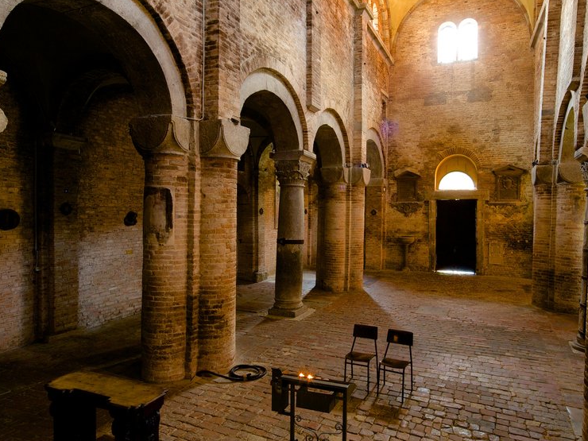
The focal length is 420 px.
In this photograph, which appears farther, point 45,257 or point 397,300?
point 397,300

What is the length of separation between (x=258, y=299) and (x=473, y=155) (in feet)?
31.1

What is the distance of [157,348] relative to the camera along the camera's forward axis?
5703 mm

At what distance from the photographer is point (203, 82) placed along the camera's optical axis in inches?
234

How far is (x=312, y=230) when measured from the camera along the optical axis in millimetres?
16754

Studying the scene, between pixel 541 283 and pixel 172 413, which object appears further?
pixel 541 283

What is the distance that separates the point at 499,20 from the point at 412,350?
12.9 meters

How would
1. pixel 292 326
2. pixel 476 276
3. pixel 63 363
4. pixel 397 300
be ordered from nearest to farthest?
pixel 63 363 → pixel 292 326 → pixel 397 300 → pixel 476 276

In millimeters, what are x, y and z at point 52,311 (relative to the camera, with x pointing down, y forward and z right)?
(1616, 7728, -4259)

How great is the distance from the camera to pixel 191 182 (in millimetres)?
5852

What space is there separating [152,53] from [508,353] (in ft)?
23.2

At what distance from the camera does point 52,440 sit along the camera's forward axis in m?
4.51

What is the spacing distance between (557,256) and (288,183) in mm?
6410

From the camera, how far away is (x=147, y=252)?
225 inches

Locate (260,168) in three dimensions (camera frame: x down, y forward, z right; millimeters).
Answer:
(-1702, 13860, -1082)

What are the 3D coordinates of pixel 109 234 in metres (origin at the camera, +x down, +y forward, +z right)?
(0.27, 8.81, -3.74)

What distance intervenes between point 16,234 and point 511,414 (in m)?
7.87

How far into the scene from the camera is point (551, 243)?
31.5ft

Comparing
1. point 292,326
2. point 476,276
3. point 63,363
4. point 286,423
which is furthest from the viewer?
point 476,276

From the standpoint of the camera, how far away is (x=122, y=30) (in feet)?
16.7

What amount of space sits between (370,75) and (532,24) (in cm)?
597

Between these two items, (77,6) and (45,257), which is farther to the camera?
(45,257)

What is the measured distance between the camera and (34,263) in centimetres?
759
